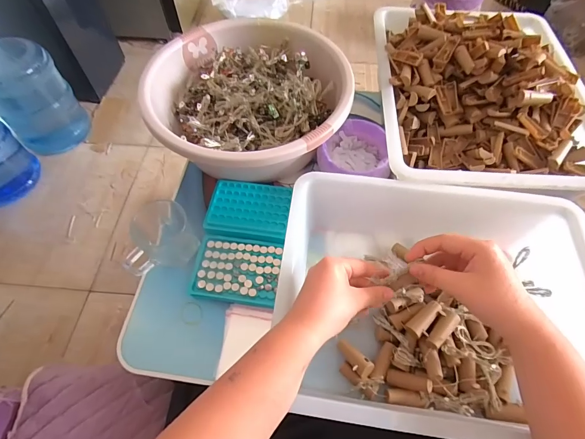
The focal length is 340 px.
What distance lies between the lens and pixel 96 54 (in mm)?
1579

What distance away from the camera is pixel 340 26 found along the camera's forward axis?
1727 millimetres

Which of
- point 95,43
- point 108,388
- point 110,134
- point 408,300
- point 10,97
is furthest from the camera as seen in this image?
point 95,43

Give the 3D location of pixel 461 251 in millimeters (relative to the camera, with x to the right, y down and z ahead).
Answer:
(170, 32, 338)

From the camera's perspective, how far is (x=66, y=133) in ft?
4.122

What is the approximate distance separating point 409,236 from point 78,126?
1306mm

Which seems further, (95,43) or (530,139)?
(95,43)

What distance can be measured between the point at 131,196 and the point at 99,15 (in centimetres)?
97.4

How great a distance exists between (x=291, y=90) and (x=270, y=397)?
445mm

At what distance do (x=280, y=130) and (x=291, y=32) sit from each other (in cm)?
19.5

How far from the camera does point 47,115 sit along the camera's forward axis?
3.970 feet

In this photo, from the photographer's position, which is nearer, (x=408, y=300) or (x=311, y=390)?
(x=311, y=390)

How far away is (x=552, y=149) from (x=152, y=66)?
2.008ft

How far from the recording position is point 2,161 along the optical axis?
3.556ft

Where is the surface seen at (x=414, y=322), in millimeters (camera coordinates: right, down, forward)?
(152, 128, 420)

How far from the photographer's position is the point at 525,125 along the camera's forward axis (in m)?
0.503

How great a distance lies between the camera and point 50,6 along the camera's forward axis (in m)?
1.596

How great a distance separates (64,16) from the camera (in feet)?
5.297

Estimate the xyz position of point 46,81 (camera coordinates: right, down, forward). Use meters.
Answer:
(-0.830, -0.466, 1.133)

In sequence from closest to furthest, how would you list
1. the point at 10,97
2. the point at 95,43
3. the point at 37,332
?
1. the point at 37,332
2. the point at 10,97
3. the point at 95,43

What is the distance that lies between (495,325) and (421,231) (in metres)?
0.235

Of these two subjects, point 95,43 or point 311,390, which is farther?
point 95,43

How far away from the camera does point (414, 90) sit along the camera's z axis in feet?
1.738
